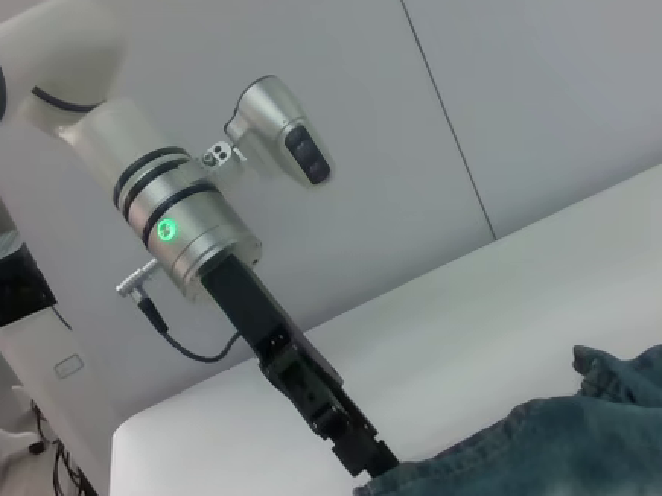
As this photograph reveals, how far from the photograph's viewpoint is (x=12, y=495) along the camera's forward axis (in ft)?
8.689

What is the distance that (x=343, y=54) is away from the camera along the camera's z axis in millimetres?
827

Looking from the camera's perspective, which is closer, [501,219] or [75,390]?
[501,219]

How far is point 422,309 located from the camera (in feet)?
2.555

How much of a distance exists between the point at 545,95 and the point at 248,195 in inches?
11.69

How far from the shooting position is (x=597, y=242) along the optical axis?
2.490 feet

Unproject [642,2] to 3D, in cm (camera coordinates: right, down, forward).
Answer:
(29.5, -23.3, 87.1)

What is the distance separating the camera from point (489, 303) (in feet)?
2.399

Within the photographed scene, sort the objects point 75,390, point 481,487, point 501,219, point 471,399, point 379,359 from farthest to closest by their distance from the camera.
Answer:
1. point 75,390
2. point 501,219
3. point 379,359
4. point 471,399
5. point 481,487

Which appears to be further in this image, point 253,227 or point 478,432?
point 253,227

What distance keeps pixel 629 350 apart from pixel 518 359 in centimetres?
7.8

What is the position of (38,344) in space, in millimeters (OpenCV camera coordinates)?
(-512, 169, 1633)

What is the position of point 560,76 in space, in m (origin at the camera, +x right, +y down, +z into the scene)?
(0.218, -0.162, 0.871)

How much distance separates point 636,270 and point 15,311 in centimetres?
124.2

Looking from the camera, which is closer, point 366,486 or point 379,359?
point 366,486

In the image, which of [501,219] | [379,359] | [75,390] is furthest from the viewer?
[75,390]

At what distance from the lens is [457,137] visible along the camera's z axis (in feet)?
2.833

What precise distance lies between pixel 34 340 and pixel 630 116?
3.717 feet

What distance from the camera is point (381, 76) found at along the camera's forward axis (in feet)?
2.749

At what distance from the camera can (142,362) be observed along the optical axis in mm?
841

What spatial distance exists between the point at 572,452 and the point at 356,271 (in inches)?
17.20

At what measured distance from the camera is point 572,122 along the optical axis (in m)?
0.882

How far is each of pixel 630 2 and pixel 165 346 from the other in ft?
1.773
